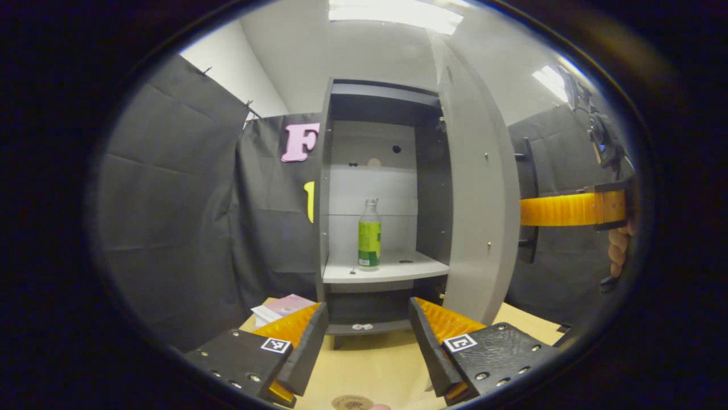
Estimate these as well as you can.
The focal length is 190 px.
Say the depth of the spot at pixel (421, 232). (Unit: centimetres) Return JSON.
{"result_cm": 72.3}

Tell me the distance from the viewpoint to the spot at pixel (251, 110). (Unit: centimetres) Return JSON.
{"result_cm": 107.9}

Which is nearer in depth, the spot at pixel (352, 245) or the spot at pixel (356, 273)? Return JSON.
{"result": "spot at pixel (356, 273)"}

which of the spot at pixel (333, 144) and the spot at pixel (255, 301) does the camera see from farther away
Return JSON.
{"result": "spot at pixel (255, 301)"}

Can you estimate how far the spot at pixel (356, 273) is from the spot at pixel (255, 301) in centimetres? Return JSON.
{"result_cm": 94.9}

what depth is the spot at pixel (271, 130) at
(Unit: centimetres) Return JSON.
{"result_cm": 115.8}

distance from the spot at pixel (271, 130) to the spot at pixel (251, 110) in centimetres? Return JSON.
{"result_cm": 31.4}

The spot at pixel (352, 245) and the spot at pixel (421, 232): distance in centimetres? Return JSON.
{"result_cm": 29.2}

